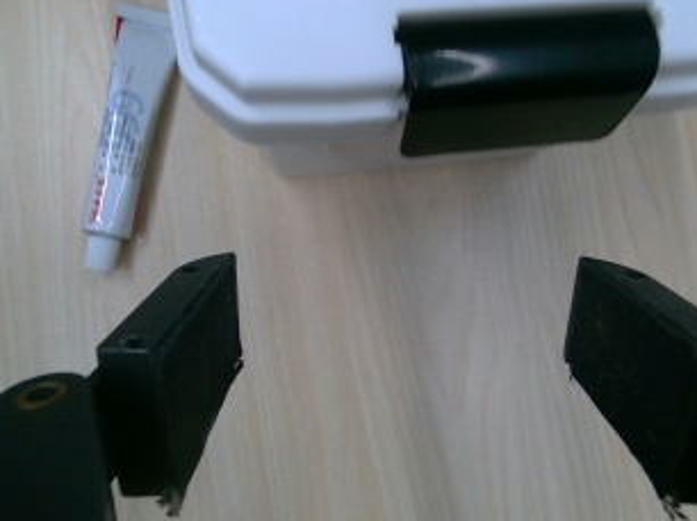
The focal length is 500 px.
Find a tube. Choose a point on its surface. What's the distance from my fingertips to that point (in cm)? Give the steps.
Where the fingertips would meet: pixel (393, 276), depth ≈ 11.2 cm
Tube: pixel (121, 133), depth ≈ 23.7 cm
Ahead = object depth − fingertip depth = 23.7 − 11.2 = 12.5 cm
Right of the fingertips ≈ -12.0 cm
Down from the fingertips ≈ -6.1 cm
Total distance = √(ahead² + right² + down²) = √(12.5² + (-12.0)² + (-6.1)²) = 18.4 cm
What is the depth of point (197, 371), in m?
0.077
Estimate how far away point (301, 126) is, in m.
0.129
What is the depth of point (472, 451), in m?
0.266
